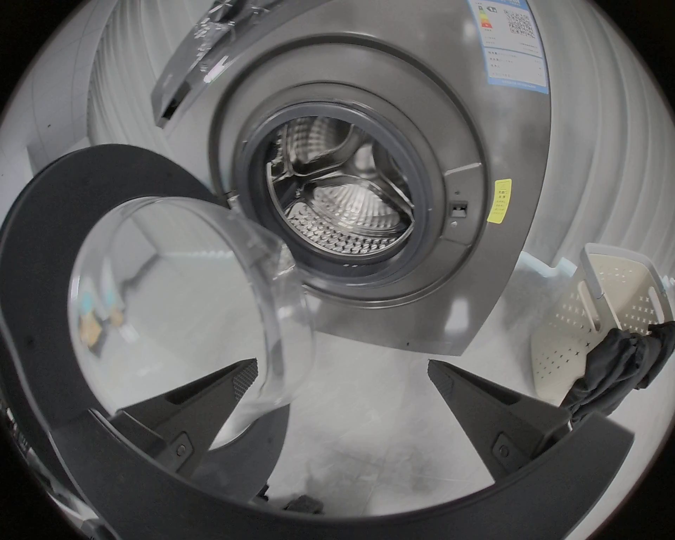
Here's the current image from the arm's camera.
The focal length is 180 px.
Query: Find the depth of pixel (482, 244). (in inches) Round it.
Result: 8 inches
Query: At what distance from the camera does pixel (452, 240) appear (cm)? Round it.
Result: 23 centimetres
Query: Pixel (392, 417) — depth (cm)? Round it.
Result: 40 centimetres
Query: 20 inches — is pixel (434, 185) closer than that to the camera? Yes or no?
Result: yes
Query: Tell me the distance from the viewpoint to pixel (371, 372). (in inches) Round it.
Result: 20 inches
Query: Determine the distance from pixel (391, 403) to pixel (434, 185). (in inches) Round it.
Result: 21 inches
